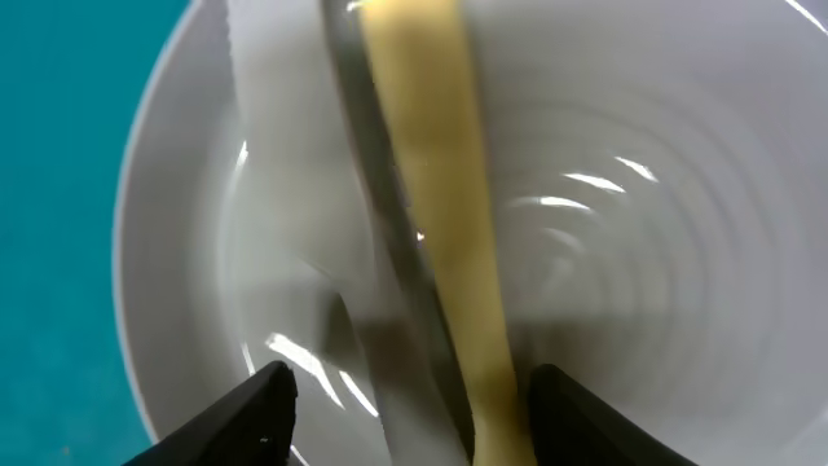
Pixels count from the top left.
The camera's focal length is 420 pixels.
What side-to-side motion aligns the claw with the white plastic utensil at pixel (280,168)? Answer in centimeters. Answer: The left/right displacement of the white plastic utensil at pixel (280,168) relative to the tool tip is 2.9cm left.
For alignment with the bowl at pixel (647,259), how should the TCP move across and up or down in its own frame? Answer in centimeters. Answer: To line the gripper up with the bowl at pixel (647,259) in its own frame, it should move 5.3cm right and 2.7cm up.
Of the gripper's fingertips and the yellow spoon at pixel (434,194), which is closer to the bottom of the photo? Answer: The gripper's fingertips are nearer the bottom of the photo than the yellow spoon at pixel (434,194).
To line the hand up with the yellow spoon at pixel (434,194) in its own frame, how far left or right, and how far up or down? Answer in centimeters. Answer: The in-plane displacement from the gripper axis to the yellow spoon at pixel (434,194) amounts to 0.5cm right and 4.2cm up.
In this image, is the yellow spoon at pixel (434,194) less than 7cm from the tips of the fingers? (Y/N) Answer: Y.
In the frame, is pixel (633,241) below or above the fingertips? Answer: In the frame, pixel (633,241) is above the fingertips.
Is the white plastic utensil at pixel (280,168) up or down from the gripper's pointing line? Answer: In the gripper frame, the vertical direction toward the white plastic utensil at pixel (280,168) is up.
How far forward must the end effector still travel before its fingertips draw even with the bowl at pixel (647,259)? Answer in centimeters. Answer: Only counting the approach direction, the bowl at pixel (647,259) is forward of the fingertip plane by 1.1cm.
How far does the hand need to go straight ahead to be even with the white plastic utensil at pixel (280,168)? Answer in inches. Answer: Moving straight along its axis, the tool tip reaches the level of the white plastic utensil at pixel (280,168) after 0.7in.
